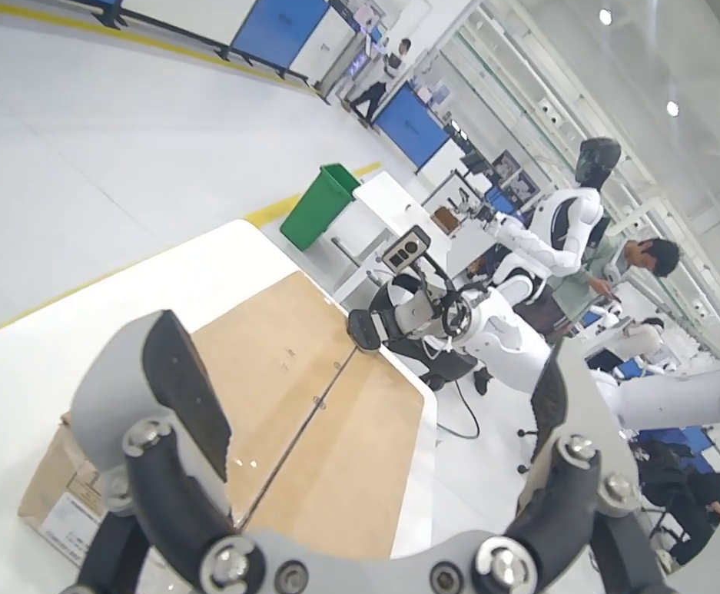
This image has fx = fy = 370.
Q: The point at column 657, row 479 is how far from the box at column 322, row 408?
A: 13.0 feet or so.
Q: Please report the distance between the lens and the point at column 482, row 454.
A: About 7.5 feet.
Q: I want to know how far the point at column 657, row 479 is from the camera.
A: 9.5 feet, roughly.
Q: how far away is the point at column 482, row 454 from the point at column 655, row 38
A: About 18.0 feet.
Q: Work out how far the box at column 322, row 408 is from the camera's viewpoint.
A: 1.1 feet.
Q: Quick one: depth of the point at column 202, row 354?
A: Estimated at 0.9 feet.
